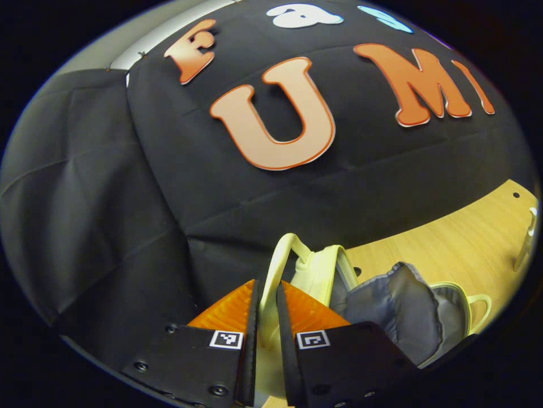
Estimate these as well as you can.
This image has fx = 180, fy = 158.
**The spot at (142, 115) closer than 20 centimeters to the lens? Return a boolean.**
false

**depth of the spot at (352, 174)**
About 49.6 centimeters from the camera.

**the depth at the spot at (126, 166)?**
I'd say 51.1 centimeters.

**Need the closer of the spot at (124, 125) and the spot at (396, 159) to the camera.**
The spot at (396, 159) is closer to the camera.

